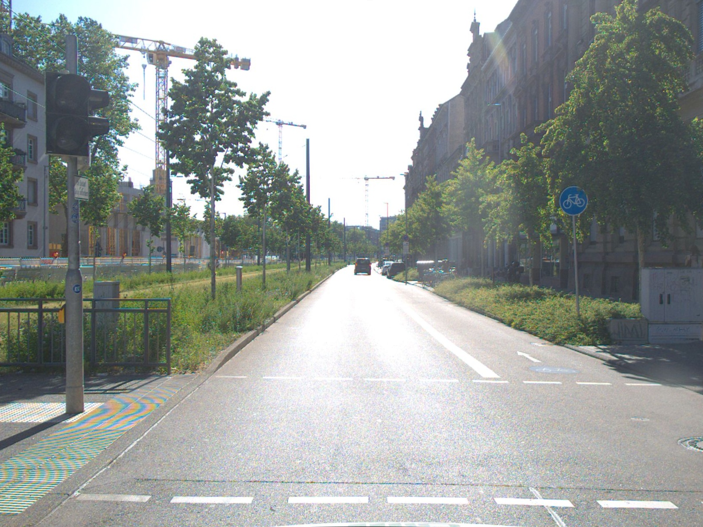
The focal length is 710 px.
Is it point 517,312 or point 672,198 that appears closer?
point 672,198

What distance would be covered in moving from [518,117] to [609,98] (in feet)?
100

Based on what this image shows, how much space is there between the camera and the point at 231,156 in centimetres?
1619

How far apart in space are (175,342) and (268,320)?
17.0 feet

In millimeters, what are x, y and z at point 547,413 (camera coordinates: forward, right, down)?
(7273, 2015, 1478)

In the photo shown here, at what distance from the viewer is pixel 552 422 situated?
23.1 ft

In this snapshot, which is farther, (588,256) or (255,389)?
(588,256)

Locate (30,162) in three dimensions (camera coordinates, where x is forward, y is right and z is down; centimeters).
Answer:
(5467, -2448, -739)

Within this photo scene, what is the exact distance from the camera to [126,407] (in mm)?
7275

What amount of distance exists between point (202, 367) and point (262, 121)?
8255 millimetres

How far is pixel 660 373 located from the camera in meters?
10.3

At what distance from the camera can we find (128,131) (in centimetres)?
6445

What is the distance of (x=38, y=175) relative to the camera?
56156mm

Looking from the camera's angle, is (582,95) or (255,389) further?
(582,95)

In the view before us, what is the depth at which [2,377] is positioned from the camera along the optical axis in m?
9.21

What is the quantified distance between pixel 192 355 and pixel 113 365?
4.44 feet

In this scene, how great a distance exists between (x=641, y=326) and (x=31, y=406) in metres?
11.5

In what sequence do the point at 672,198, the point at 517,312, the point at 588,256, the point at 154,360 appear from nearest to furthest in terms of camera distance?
the point at 154,360
the point at 672,198
the point at 517,312
the point at 588,256

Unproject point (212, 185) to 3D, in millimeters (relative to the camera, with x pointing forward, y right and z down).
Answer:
(16604, -3241, -1742)

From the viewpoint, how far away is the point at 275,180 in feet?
84.9

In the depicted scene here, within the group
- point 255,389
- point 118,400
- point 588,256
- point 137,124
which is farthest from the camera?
point 137,124

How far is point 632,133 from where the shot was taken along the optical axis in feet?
51.0

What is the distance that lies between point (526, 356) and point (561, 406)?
4222 mm
